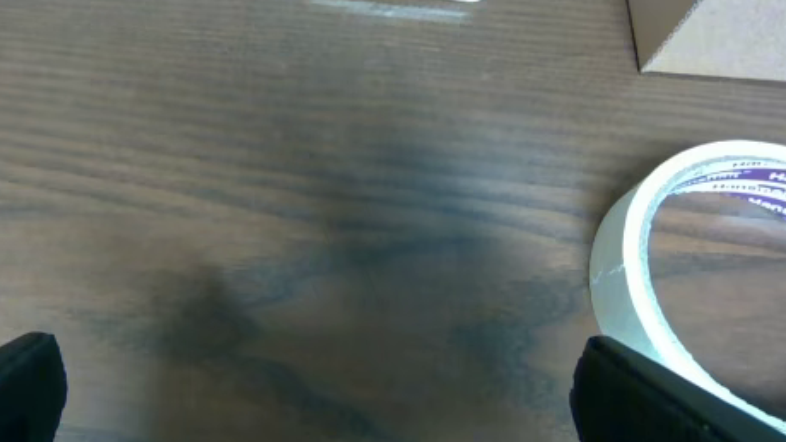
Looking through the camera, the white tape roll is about 0.174 meters away.
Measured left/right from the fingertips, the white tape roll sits 0.145 meters right.
